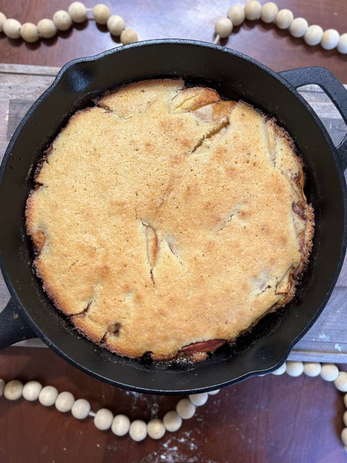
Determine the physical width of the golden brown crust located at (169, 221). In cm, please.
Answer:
24.0 centimetres
